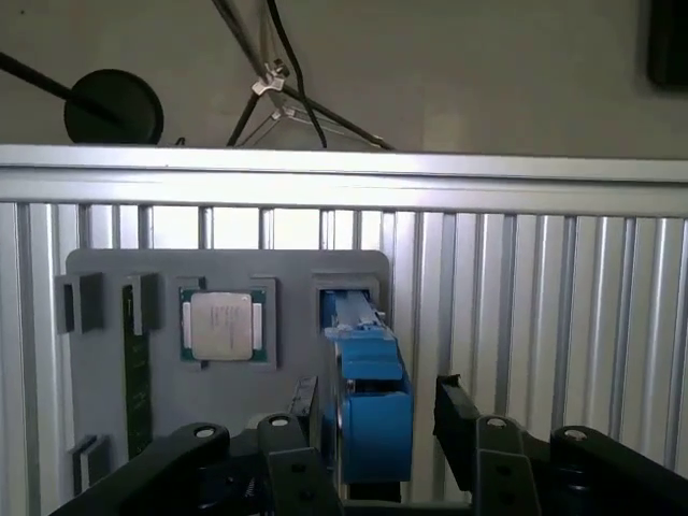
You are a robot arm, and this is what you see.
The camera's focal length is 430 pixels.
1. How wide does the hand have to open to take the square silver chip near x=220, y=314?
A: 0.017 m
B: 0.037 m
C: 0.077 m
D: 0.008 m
B
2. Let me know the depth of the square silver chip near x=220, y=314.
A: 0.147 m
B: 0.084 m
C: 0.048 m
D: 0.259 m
D
